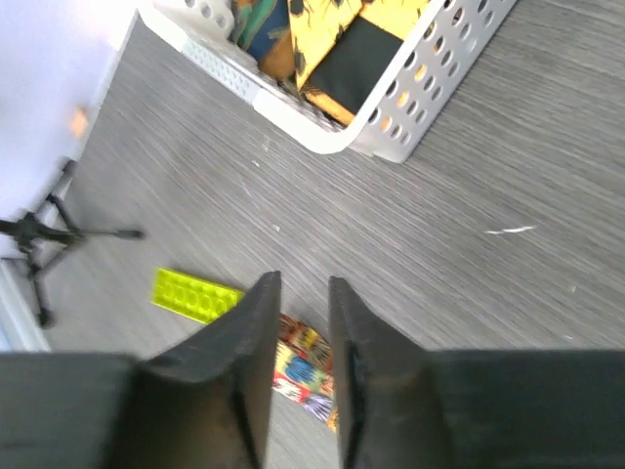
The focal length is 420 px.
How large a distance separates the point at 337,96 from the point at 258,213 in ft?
0.41

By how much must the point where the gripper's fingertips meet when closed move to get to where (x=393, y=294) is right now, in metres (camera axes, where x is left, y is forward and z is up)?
(-0.054, 0.115, -0.020)

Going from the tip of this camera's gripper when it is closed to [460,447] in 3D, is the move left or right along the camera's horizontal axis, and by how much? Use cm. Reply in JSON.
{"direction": "right", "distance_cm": 1.6}

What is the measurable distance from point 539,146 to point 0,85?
0.53 meters

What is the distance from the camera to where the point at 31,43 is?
457 millimetres

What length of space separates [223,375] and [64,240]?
1.518ft

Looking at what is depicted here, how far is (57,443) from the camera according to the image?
3.0 cm

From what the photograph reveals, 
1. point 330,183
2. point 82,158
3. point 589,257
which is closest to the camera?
point 589,257

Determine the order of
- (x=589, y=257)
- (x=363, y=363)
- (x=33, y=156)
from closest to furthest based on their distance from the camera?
(x=363, y=363) → (x=589, y=257) → (x=33, y=156)

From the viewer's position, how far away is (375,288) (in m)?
0.27

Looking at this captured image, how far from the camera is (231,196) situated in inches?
13.61

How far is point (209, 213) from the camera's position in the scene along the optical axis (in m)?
0.36

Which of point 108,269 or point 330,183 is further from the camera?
point 108,269

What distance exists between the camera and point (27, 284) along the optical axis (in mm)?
526

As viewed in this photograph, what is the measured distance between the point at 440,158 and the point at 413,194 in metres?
0.03

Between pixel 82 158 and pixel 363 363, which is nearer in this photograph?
pixel 363 363

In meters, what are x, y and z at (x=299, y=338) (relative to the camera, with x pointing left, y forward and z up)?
(0.009, 0.282, -0.070)

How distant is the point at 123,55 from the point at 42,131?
16.5 centimetres

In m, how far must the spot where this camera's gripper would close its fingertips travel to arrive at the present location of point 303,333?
0.15

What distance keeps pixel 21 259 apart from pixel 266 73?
469mm

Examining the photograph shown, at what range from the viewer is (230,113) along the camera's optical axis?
35.4cm

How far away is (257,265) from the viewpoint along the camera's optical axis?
12.82 inches

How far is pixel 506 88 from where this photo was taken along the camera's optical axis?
237 millimetres

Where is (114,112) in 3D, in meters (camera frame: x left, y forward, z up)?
(0.211, 0.448, 0.130)

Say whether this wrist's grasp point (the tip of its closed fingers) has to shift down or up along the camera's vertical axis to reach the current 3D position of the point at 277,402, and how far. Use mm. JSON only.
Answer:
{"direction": "down", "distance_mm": 104}

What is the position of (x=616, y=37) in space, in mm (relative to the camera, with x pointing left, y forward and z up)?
(-153, 211, 99)

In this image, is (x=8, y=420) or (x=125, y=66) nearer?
(x=8, y=420)
